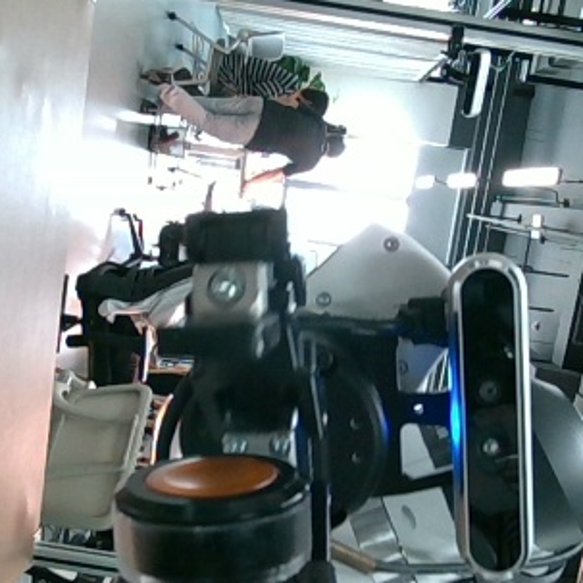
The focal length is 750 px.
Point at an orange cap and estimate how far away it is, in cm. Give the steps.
Pixel: (212, 480)
Edge pixels: (149, 478), (278, 478)
Size in the image = 278 - 149 = 129 px
Physical size: about 2.5 cm
Distance = focal length * physical size / size in the image = 750 * 2.5 / 129 = 14.5 cm
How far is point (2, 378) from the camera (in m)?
1.320
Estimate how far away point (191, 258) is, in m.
0.204
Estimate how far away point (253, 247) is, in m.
0.200
